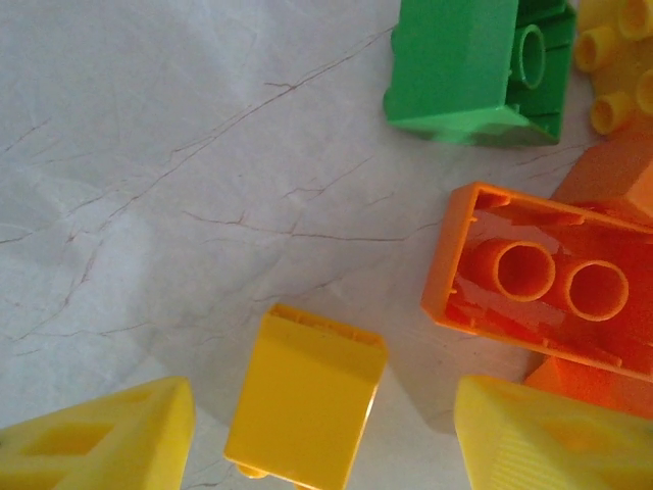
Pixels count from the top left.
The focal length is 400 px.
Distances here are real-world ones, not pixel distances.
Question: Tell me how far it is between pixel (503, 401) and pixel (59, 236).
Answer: roughly 121 mm

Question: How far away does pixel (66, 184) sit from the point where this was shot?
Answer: roughly 114 mm

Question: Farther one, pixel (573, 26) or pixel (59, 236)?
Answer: pixel (59, 236)

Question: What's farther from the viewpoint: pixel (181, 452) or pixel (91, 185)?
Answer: pixel (91, 185)

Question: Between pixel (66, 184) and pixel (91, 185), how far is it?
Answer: roughly 7 mm

